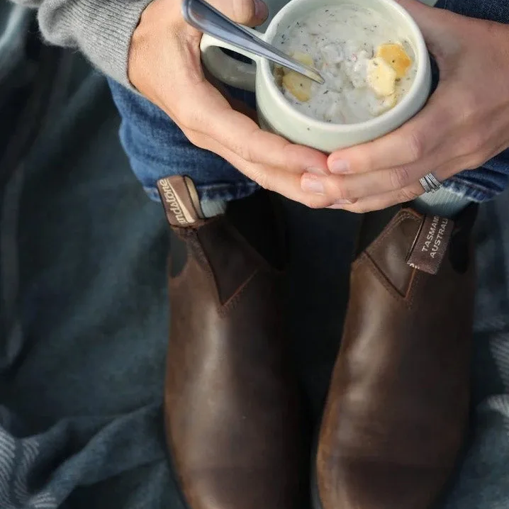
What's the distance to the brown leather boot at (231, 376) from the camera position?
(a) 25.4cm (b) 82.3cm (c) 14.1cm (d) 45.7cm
b
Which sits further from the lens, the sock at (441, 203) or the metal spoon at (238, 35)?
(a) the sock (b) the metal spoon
a
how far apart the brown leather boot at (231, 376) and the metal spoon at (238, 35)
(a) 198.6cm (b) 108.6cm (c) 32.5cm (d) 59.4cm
c
